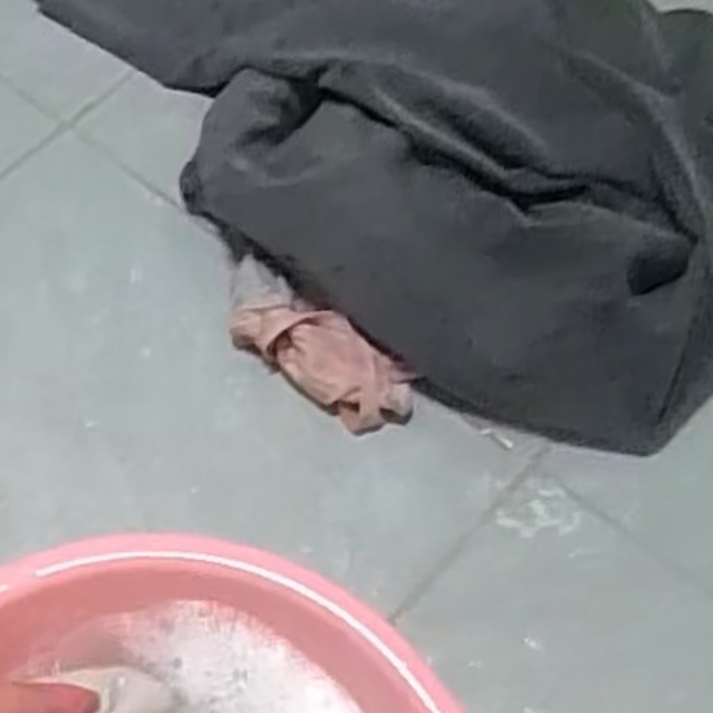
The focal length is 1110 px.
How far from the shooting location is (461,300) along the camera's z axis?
631 mm

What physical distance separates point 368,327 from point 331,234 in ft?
0.189

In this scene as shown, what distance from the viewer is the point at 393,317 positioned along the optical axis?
25.27 inches

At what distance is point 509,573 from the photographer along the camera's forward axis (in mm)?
613

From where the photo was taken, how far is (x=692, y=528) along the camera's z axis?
0.630 meters

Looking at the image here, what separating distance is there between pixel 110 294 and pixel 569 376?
0.963ft

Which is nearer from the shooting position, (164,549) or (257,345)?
(164,549)

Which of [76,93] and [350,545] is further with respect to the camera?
[76,93]

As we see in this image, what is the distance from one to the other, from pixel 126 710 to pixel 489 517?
243mm

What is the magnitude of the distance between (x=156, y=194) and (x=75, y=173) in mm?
64

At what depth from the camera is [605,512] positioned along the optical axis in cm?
63.4

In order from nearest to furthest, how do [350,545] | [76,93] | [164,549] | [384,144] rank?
[164,549], [350,545], [384,144], [76,93]

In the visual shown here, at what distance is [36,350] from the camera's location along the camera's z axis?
683 millimetres

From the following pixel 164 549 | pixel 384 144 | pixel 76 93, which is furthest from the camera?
pixel 76 93

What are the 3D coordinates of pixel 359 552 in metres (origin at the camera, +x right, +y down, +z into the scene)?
(0.002, 0.110, 0.618)

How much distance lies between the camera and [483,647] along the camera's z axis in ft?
1.932

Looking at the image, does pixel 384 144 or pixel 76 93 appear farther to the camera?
pixel 76 93

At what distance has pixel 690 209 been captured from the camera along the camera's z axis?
657mm

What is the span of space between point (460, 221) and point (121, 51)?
321 mm

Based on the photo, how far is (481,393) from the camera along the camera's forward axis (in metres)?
0.630

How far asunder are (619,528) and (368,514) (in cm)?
13.9

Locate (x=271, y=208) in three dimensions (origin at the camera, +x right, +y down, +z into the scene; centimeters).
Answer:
(-5.1, -8.8, 66.7)

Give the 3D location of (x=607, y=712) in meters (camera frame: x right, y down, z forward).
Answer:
(0.128, 0.182, 0.572)
